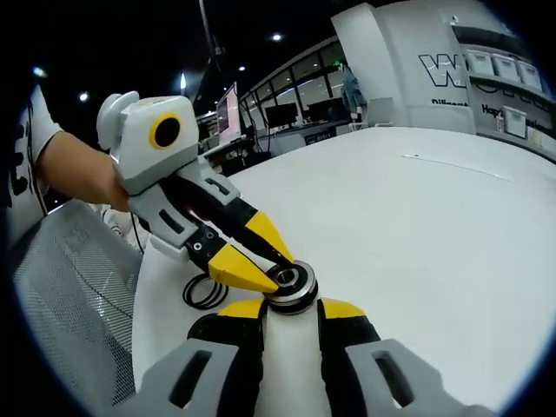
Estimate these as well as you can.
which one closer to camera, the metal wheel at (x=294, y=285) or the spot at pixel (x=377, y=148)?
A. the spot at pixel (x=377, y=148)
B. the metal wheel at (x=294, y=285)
B. the metal wheel at (x=294, y=285)
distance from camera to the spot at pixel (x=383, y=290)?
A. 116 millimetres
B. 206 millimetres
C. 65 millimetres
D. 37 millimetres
A. 116 millimetres
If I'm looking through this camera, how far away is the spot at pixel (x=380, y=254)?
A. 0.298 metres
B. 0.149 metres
B. 0.149 metres
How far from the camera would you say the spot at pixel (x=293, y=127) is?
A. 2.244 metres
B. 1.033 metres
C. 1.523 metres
A. 2.244 metres
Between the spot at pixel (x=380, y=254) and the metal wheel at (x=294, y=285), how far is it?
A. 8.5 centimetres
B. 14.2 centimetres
A. 8.5 centimetres
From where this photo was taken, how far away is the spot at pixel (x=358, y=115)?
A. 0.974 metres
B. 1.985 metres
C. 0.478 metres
B. 1.985 metres
